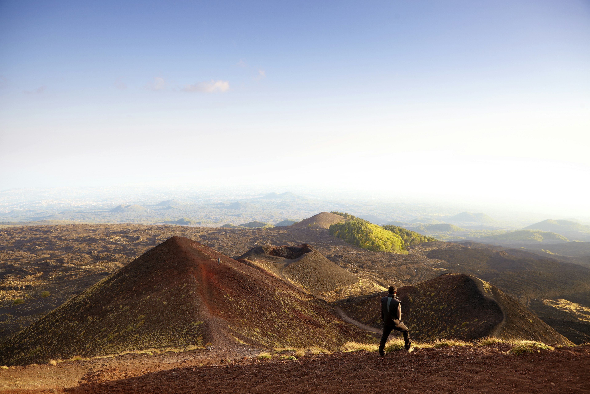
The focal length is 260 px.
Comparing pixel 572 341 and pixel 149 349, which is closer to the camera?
pixel 149 349

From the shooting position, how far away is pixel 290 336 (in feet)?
66.5

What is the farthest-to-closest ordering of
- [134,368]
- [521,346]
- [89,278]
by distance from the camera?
[89,278], [134,368], [521,346]

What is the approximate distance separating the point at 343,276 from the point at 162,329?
34109 mm

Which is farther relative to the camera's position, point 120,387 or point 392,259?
point 392,259

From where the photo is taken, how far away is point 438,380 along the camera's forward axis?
24.9 feet

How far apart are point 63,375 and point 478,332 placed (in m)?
23.9

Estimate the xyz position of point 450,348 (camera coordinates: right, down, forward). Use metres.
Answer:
(6.47, 6.32, 10.93)

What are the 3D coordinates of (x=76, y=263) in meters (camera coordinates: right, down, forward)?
(-49.88, 15.16, 59.91)

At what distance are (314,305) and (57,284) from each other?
153ft

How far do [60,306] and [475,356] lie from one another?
32601mm

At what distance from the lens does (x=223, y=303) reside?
68.8 feet

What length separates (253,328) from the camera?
1967cm

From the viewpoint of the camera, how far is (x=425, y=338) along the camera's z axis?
21203 mm

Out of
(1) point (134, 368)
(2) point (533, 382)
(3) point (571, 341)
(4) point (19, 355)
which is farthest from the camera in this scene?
(3) point (571, 341)

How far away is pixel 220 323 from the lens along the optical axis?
18469mm

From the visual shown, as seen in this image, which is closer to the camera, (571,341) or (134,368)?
(134,368)

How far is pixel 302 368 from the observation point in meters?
10.7

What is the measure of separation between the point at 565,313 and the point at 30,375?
196ft

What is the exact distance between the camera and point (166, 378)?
10.9 metres

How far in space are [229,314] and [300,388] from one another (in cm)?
1303

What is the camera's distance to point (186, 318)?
18.6 meters

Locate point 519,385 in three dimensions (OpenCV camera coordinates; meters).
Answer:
(5.64, 4.72, 6.60)
